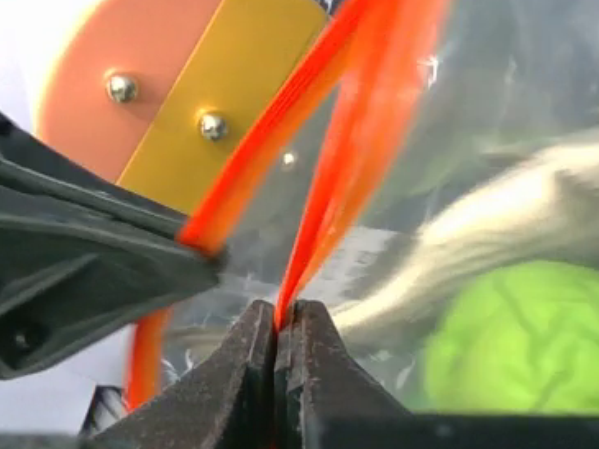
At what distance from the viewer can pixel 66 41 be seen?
467 millimetres

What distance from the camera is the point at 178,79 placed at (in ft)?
1.652

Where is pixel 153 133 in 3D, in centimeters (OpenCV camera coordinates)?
(-10.5, -6.6, 52.0)

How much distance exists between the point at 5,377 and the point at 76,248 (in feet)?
0.188

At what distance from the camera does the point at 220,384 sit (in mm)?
95

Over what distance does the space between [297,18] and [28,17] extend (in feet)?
0.694

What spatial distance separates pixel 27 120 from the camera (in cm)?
72.4

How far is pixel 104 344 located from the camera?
83.2cm

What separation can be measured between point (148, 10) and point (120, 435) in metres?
0.434

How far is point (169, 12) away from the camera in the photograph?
0.477 meters

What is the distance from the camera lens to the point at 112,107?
0.499 meters

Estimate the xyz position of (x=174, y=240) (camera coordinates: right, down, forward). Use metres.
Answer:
(-0.035, 0.004, 0.202)

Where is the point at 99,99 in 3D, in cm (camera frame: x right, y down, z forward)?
(-13.7, -8.6, 49.3)

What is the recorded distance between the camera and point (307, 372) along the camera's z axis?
0.099m

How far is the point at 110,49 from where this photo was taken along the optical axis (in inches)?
18.77
